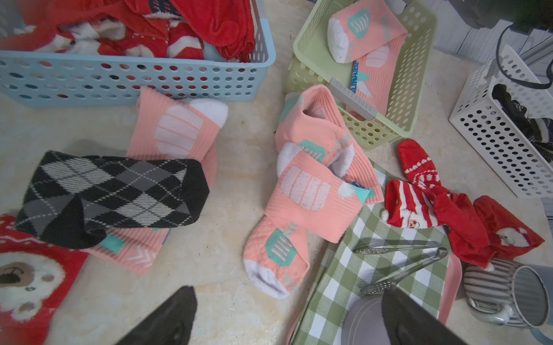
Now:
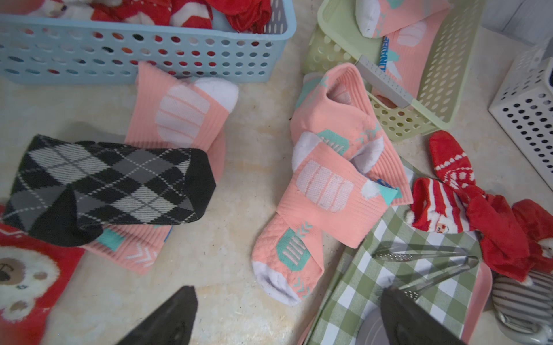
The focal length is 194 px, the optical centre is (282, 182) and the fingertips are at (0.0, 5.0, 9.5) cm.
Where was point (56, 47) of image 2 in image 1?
[69, 76]
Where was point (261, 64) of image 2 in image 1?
[247, 86]
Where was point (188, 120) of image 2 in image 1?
[183, 135]
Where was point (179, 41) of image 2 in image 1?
[176, 69]
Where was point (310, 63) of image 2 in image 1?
[290, 84]
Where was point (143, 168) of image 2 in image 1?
[144, 177]
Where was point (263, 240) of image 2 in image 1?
[253, 240]
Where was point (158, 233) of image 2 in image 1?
[157, 236]
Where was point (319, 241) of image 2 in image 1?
[304, 239]
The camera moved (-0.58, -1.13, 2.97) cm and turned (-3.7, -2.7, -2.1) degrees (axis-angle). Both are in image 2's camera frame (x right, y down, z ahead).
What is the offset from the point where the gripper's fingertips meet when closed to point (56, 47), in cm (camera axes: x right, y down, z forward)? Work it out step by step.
Same point in image 1: (69, 76)
Lens distortion: small
With the camera's turn undone = (69, 76) rotated by (3.7, 2.7, 2.1) degrees = (85, 57)
Disparity in x = 85 - 56 = 29 px
Pixels from centre = 85 - 282 = -197 px
Depth = (focal length * move right - pixels from centre * move ahead) / disparity = (194 * (-0.58) - (-197) * 2.97) / 29 = (-112.52 - (-585.09)) / 29 = 472.57 / 29 = 16.3 cm
Right of the camera: about -19.0 cm
Down from the camera: about -10.7 cm
From the fingertips = (right, down, depth) - fingertips = (-19.0, -10.7, 16.3) - (0.0, 5.0, 9.5) = (-19.0, -15.7, 6.8) cm
Between the fingers? no
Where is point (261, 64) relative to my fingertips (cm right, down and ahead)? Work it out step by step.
Same point in image 1: (247, 86)
Lens distortion: small
With the camera's turn undone = (247, 86) rotated by (3.7, 2.7, 2.1) degrees = (259, 70)
Disparity in y = 70 - 64 = 6 px, too small to triangulate
Estimated depth: about 23.2 cm
Right of the camera: about -2.6 cm
Down from the camera: about -13.3 cm
From the fingertips = (right, down, depth) - fingertips = (-2.6, -13.3, 23.2) - (0.0, 5.0, 9.5) = (-2.6, -18.3, 13.7) cm
Between the fingers? no
